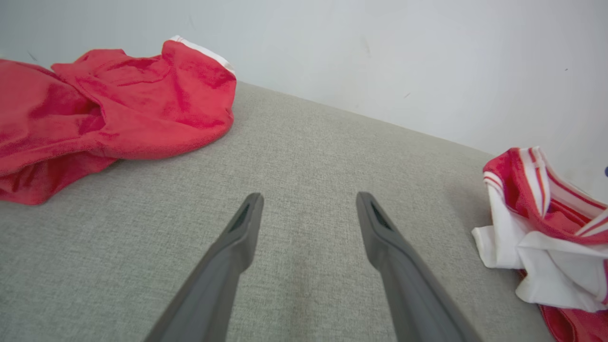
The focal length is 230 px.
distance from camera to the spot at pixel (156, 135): 171 millimeters
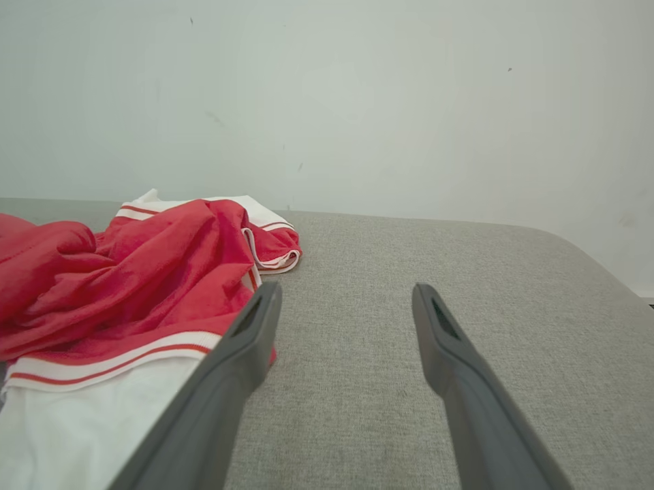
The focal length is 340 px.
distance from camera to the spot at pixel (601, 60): 543 millimeters
